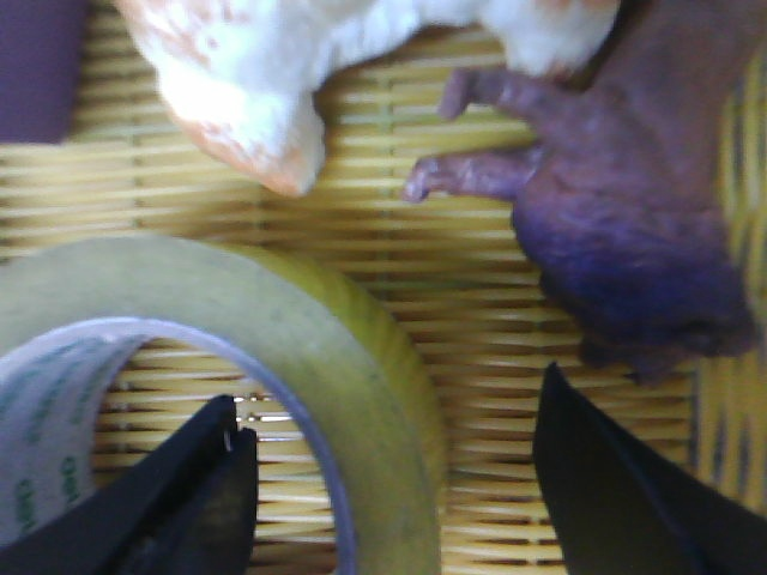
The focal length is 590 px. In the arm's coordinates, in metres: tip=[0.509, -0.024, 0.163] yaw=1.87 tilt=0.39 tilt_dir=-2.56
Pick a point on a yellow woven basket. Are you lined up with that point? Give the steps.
Yellow woven basket: pixel (444, 260)
Spot straight below the gripper: (394, 435)
Offset right in the image ~ 0.010 m
Offset up in the image ~ 0.035 m
Image right, in the arm's axes = (cos(yaw), sin(yaw)) = (cos(1.87), sin(1.87)) = (-0.295, 0.956)
Image up, in the arm's axes = (-sin(yaw), cos(yaw)) = (-0.956, -0.295)
Move = offset right * image right + offset up * image up = 0.010 * (-0.295, 0.956) + 0.035 * (-0.956, -0.295) = (-0.036, -0.001) m
Target = tip + move = (0.509, -0.024) + (-0.036, -0.001) = (0.473, -0.025) m
Distance to move = sqrt((-0.036)**2 + (-0.001)**2) = 0.036 m
Lined up (within 0.02 m)? 0.036 >= 0.02, so no
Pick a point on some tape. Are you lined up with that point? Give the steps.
Tape: pixel (300, 328)
Spot straight below the gripper: (394, 435)
Offset right in the image ~ -0.014 m
Offset up in the image ~ 0.022 m
Image right, in the arm's axes = (cos(yaw), sin(yaw)) = (cos(1.87), sin(1.87)) = (-0.295, 0.956)
Image up, in the arm's axes = (-sin(yaw), cos(yaw)) = (-0.956, -0.295)
Move = offset right * image right + offset up * image up = -0.014 * (-0.295, 0.956) + 0.022 * (-0.956, -0.295) = (-0.017, -0.020) m
Target = tip + move = (0.509, -0.024) + (-0.017, -0.020) = (0.492, -0.044) m
Distance to move = sqrt((-0.017)**2 + (-0.020)**2) = 0.026 m
Lined up (within 0.02 m)? 0.026 >= 0.02, so no
